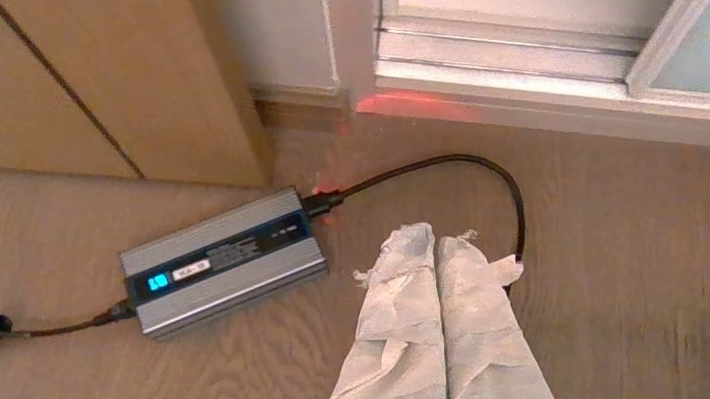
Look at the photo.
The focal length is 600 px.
Along whichever side is longest, how long is the grey charger box in meters? Round it. Tell me briefly.

Estimated 0.22 meters.

Not the length, the width: how wide is the grey charger box in meters? Round it. Tell me briefly.

0.11 meters, roughly.

Quick one: depth of the grey charger box in meters? Round it. Tell me briefly.

It's 0.71 meters away.

